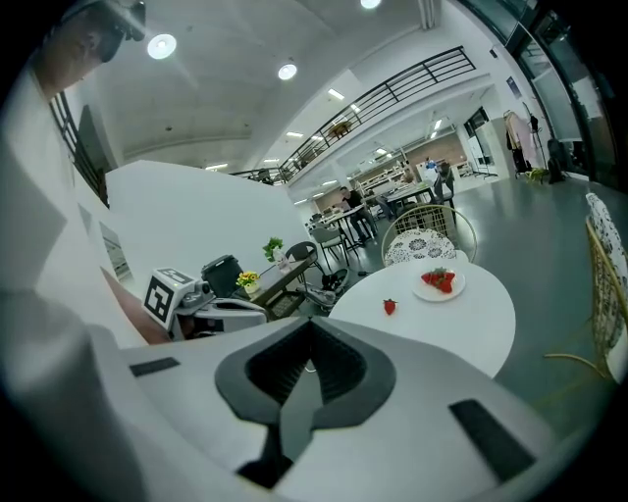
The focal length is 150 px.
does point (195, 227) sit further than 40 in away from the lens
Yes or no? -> Yes.
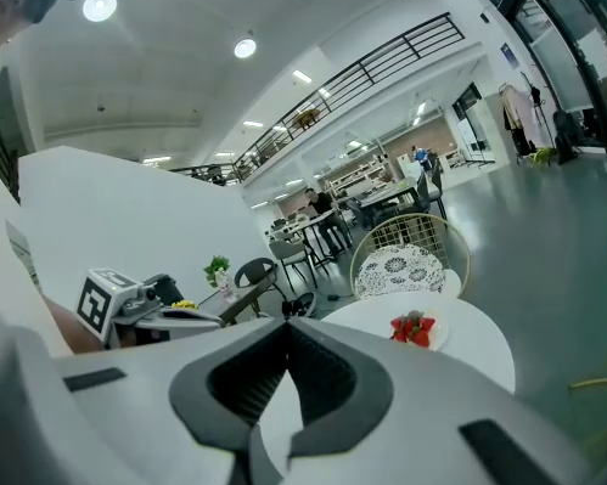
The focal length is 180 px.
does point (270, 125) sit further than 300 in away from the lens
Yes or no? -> No.
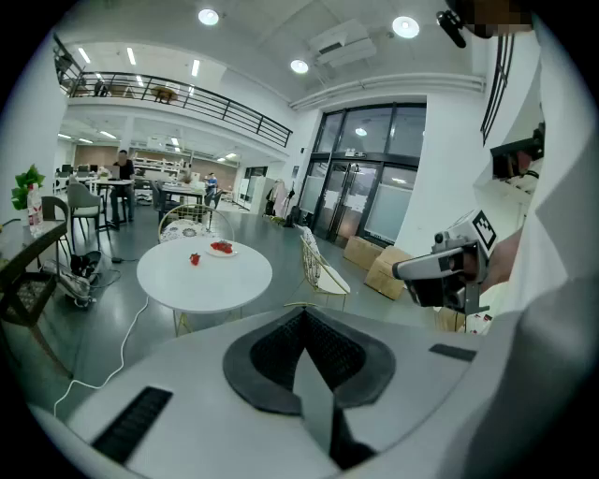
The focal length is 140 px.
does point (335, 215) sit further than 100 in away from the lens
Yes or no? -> Yes.
